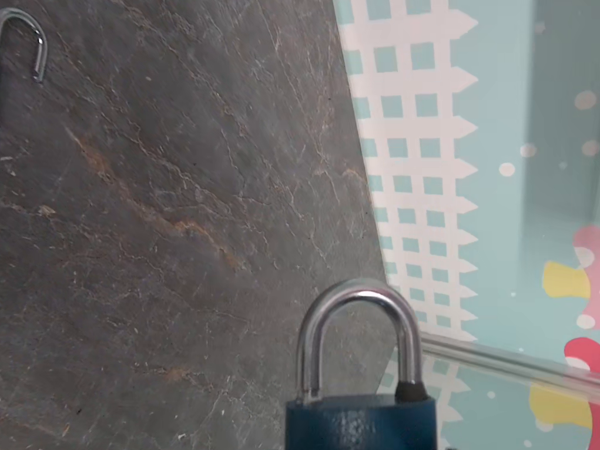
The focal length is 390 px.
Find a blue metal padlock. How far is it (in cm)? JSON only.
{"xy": [360, 444], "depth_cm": 8.8}
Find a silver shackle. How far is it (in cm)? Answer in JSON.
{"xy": [352, 287], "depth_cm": 9.5}
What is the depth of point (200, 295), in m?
0.335
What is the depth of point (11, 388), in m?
0.220
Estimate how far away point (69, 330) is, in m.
0.243
